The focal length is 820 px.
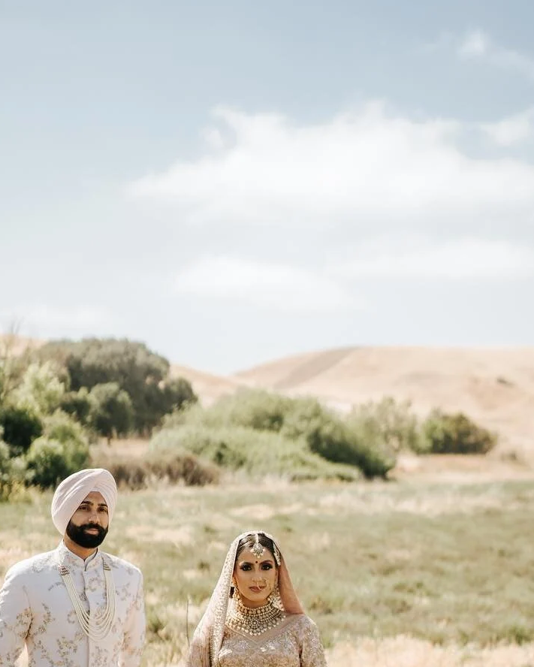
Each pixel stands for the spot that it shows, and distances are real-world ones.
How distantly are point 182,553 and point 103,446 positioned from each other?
78.4 ft

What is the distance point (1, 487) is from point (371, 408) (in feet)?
149

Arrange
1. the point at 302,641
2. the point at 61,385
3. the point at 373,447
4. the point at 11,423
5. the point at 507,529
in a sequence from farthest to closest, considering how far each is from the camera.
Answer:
the point at 373,447
the point at 61,385
the point at 11,423
the point at 507,529
the point at 302,641

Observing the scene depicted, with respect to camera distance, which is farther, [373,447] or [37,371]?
[373,447]

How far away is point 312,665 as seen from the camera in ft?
12.7

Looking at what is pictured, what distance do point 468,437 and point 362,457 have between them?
23.0 m

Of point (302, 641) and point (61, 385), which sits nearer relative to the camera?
point (302, 641)

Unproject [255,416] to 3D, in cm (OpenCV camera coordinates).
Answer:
(-65, 512, 4924)

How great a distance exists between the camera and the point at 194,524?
20286 millimetres

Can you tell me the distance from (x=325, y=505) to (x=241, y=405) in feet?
71.7

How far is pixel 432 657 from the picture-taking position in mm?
9589

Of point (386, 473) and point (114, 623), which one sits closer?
point (114, 623)

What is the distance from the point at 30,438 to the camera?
104ft

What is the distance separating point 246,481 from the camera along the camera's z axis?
3871cm

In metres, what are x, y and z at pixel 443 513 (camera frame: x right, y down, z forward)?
(6.08, 6.19, 27.19)

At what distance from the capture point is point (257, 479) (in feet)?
129

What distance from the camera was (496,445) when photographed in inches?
2808

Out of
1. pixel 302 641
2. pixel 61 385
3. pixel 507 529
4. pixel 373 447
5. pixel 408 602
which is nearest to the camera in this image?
pixel 302 641

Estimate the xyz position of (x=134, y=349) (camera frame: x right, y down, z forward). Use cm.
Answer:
(-1040, 154, 6570)

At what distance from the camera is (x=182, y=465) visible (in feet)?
121

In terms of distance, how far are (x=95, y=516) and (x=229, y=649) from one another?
0.96m

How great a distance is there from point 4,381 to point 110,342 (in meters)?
33.1

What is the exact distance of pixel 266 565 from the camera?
3.93 metres
